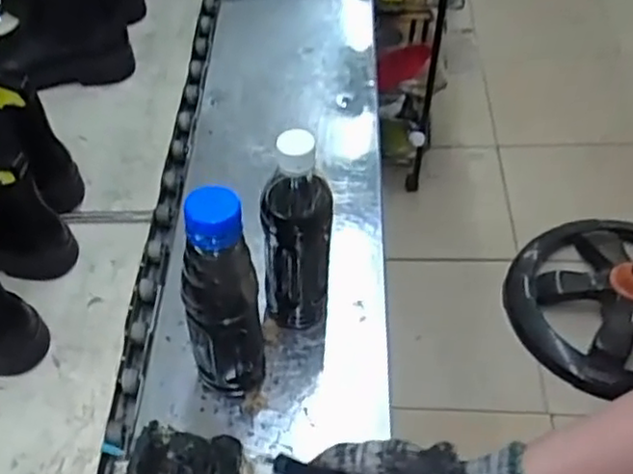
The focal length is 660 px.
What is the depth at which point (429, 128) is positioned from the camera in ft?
5.597

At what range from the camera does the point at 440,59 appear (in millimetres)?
1540

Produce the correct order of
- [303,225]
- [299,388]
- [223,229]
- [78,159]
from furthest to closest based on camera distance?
[78,159] → [299,388] → [303,225] → [223,229]

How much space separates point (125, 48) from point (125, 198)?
0.266m

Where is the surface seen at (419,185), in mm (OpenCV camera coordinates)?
(261, -129, 1800)

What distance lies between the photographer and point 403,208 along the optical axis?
1798 mm

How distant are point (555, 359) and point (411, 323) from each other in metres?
0.301

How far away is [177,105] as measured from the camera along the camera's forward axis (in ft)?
3.009

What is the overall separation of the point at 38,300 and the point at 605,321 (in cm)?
115.2

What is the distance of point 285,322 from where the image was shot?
2.067 ft

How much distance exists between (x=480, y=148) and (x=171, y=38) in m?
1.010

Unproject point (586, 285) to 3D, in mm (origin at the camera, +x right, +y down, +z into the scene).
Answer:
(552, 106, 1466)

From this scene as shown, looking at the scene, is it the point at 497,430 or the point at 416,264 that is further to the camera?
the point at 416,264

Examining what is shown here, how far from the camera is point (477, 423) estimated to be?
4.364ft

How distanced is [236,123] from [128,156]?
0.146m

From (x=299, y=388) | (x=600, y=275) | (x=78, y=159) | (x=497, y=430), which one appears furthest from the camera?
(x=600, y=275)

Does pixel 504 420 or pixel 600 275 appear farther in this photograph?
pixel 600 275

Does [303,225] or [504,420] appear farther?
[504,420]

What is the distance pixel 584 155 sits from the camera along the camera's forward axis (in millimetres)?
1805

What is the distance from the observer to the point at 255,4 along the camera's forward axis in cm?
161.7

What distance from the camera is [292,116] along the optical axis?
0.870 metres

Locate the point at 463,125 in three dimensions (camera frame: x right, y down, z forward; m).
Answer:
(0.356, -0.270, 1.744)

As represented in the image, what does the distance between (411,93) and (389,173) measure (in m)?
0.246
